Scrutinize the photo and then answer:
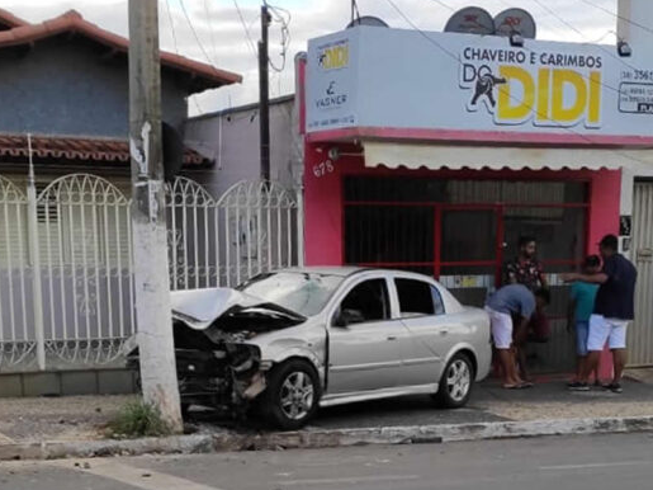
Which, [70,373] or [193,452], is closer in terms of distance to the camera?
[193,452]

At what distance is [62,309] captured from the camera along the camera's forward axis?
9.16m

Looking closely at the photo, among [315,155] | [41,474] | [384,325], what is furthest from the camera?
[315,155]

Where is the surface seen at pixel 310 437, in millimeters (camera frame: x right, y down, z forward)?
(-156, 1792, 7653)

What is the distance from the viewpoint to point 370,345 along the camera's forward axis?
27.3 ft

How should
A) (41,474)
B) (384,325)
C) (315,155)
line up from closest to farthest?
(41,474)
(384,325)
(315,155)

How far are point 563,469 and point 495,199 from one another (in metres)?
5.14

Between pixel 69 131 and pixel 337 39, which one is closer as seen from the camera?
pixel 337 39

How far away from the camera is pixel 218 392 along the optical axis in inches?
300

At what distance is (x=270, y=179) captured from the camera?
10.9m

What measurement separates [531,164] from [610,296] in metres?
1.95

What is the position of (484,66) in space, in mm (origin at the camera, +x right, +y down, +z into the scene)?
(1947, -2198, 10264)

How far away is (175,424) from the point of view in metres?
7.25

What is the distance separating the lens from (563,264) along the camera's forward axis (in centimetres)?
1205

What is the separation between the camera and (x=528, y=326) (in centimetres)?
1089

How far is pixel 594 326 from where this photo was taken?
1070 centimetres

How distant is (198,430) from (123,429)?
721 millimetres

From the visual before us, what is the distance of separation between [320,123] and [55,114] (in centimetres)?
426

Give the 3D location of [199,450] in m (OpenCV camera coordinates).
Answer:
(-1.12, 1.81, 7.20)

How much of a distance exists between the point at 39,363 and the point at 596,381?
717cm

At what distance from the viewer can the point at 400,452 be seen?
7549mm

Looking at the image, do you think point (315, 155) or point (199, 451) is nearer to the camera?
point (199, 451)

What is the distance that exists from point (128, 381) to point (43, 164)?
3.25m
